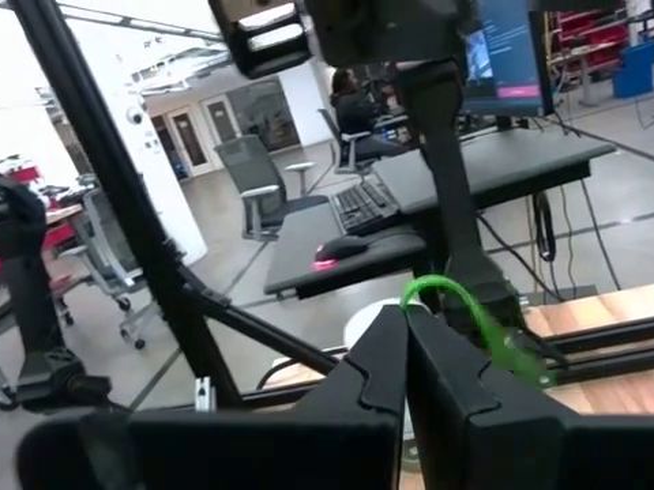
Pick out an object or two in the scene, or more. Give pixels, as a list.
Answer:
- green rubber band (507, 355)

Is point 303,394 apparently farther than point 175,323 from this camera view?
Yes

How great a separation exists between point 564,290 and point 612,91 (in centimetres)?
442.0

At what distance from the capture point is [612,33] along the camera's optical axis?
4963 millimetres

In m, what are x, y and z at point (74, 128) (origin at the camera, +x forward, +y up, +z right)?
(0.501, 0.127, -0.274)

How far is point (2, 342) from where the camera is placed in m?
3.54

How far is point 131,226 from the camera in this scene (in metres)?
0.53

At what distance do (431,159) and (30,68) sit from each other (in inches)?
194.10

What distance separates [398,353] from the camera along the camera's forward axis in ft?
0.25

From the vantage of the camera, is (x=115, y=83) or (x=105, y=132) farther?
(x=115, y=83)

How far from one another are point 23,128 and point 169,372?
9.837 feet

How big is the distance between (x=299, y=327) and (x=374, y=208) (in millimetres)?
1616

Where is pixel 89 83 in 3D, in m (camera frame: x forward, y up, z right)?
(0.494, 0.174, -0.255)

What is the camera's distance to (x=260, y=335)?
0.57m

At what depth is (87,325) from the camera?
390.5 cm

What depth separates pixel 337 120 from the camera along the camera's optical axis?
3704mm

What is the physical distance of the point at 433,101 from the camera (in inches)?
19.62

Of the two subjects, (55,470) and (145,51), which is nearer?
(55,470)
